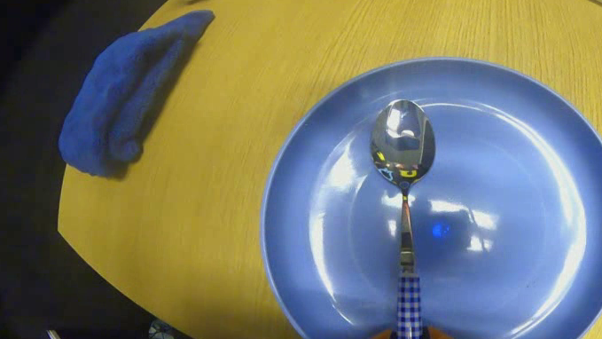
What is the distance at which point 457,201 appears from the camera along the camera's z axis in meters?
0.14

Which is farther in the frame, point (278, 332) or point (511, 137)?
point (278, 332)

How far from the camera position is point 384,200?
0.16 m

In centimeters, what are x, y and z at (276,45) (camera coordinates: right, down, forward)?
(-3.2, -12.2, 23.5)

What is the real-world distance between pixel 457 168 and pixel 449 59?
0.08 meters

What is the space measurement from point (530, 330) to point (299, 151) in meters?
0.18

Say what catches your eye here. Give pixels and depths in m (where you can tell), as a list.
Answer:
- blue plate (528, 245): 0.118 m
- crumpled blue cloth (125, 94)

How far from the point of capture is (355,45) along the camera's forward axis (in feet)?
0.67

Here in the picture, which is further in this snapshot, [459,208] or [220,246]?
[220,246]

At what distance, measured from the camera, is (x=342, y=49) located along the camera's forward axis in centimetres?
20.6

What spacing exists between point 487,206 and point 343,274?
0.09m

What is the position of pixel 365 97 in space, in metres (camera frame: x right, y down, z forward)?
(0.034, -0.049, 0.162)

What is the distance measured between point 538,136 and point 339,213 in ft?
0.43

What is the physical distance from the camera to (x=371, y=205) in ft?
0.52

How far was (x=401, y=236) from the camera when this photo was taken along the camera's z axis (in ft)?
0.48

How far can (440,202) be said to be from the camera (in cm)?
14.4

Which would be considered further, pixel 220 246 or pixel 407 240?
pixel 220 246

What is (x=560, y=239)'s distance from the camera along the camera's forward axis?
10.9 centimetres
